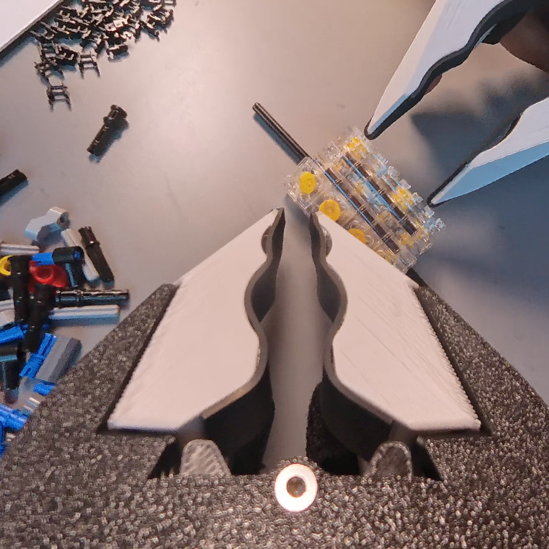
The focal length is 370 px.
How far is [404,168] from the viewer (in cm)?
19.0

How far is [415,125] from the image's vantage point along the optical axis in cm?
19.8

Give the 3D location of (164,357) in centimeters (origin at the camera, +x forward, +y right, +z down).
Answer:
(8.0, -2.2, 1.7)

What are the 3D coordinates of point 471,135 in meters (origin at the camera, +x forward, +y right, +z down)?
(0.203, 0.118, -0.083)

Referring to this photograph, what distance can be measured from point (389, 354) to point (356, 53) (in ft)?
0.645

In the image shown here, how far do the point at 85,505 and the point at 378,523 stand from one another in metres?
0.042

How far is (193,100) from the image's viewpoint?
0.592 ft

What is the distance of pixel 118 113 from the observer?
165 millimetres

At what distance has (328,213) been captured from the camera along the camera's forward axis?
15.9cm

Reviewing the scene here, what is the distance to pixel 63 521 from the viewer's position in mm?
57

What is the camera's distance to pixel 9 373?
0.136 meters

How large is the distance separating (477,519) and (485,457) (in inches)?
0.51

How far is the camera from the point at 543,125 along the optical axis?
132mm

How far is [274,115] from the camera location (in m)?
0.185

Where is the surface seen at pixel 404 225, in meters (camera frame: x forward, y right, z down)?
(0.160, 0.060, -0.023)
